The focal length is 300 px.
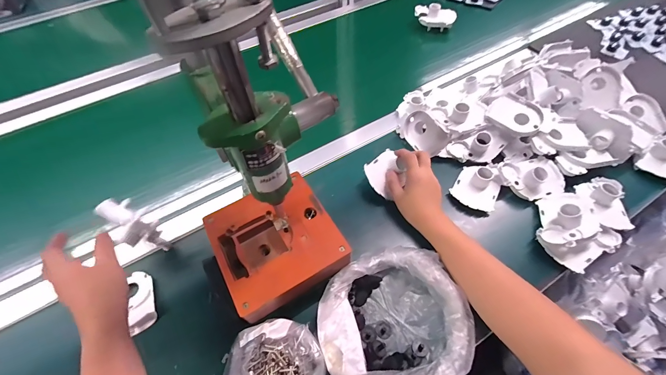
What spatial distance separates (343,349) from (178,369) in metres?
0.209

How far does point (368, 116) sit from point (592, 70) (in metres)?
0.602

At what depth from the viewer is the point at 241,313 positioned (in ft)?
1.112

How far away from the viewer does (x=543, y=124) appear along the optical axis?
0.488m

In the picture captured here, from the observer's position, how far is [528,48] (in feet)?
2.301

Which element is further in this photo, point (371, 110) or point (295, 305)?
point (371, 110)

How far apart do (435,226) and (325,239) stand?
0.162 m

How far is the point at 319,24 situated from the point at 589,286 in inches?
35.65

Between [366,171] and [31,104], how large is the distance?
36.36 inches

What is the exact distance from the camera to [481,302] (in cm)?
37.0

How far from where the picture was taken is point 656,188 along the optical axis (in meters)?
0.473

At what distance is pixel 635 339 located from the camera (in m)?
0.587

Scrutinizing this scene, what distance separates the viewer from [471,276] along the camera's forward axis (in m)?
0.382

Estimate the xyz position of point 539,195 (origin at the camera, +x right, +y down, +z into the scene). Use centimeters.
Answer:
(32.8, 1.2, 47.1)

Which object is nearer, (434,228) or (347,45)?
(434,228)

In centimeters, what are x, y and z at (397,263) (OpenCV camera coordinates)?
(8.8, 10.4, 40.5)

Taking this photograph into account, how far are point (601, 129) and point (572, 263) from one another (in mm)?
241

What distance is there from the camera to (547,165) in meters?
0.490

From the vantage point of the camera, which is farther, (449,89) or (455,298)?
(449,89)

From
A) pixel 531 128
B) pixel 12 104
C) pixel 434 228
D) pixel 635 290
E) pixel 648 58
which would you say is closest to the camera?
pixel 434 228

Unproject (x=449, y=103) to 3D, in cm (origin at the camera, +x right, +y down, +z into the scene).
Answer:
(22.4, -16.1, 56.9)

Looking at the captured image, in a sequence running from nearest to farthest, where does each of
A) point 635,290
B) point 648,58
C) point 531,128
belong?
point 531,128
point 635,290
point 648,58

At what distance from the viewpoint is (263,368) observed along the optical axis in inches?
13.71
